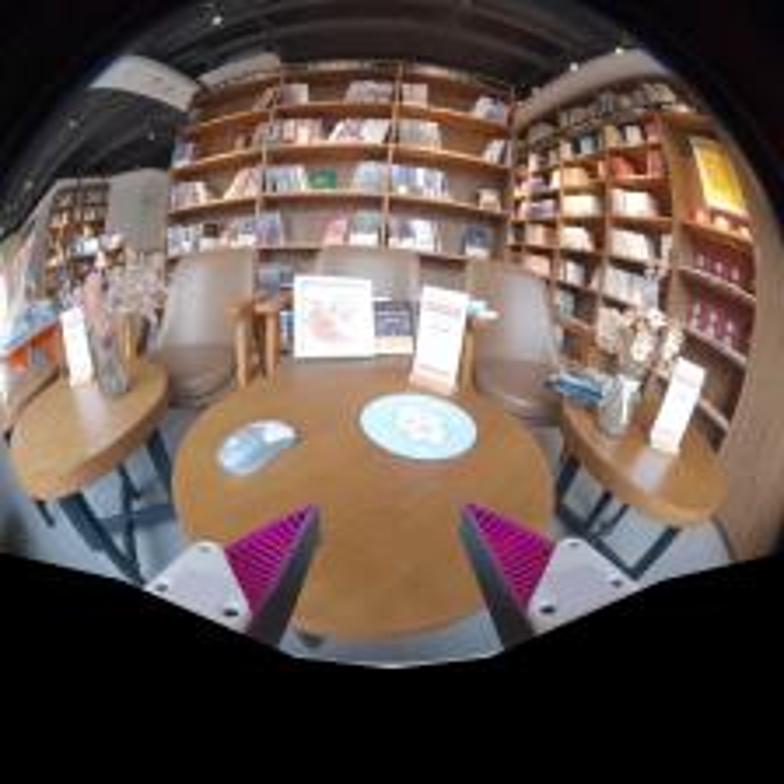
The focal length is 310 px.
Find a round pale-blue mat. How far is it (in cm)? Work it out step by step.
Pixel: (418, 428)
Opposite edges: (362, 428), (474, 428)
Apparent size = 474 - 362 = 112 px
True size ≈ 19.6 cm
Distance = focal length * true size / apparent size = 310 * 19.6 / 112 = 54.2 cm
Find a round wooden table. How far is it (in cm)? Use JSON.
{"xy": [369, 526], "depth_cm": 32.1}
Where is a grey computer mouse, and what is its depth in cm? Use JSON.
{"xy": [257, 446], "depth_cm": 37.8}
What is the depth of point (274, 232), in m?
1.78
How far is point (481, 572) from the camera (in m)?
0.11
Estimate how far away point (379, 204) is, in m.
1.92
